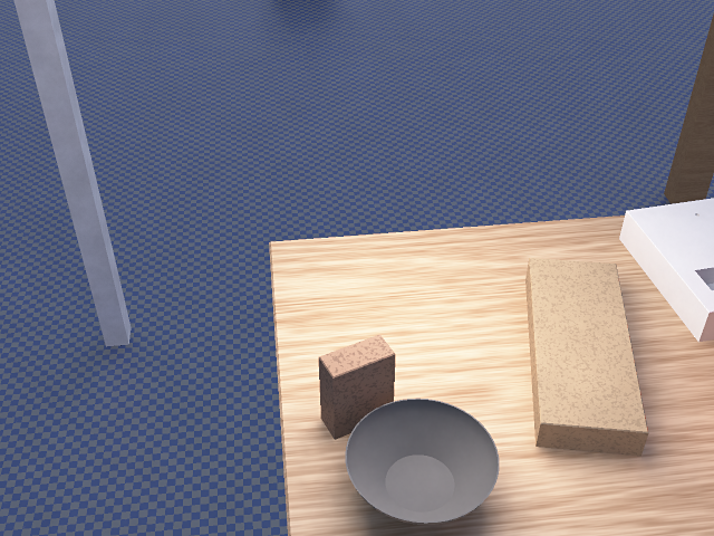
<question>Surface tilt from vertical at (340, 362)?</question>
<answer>About 90 degrees.</answer>
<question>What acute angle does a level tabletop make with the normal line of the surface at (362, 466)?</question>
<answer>About 45 degrees.</answer>
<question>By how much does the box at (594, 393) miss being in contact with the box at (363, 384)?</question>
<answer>About 4 inches.</answer>
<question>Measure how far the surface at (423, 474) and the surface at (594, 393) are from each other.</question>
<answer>About 5 inches.</answer>
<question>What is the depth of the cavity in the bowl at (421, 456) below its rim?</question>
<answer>About 1 inch.</answer>
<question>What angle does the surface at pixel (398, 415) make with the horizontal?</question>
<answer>About 53 degrees.</answer>
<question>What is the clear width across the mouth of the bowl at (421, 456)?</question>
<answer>About 4 inches.</answer>
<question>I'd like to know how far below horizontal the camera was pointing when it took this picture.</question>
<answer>About 40 degrees.</answer>
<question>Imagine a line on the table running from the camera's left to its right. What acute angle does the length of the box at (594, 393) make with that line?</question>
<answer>About 84 degrees.</answer>
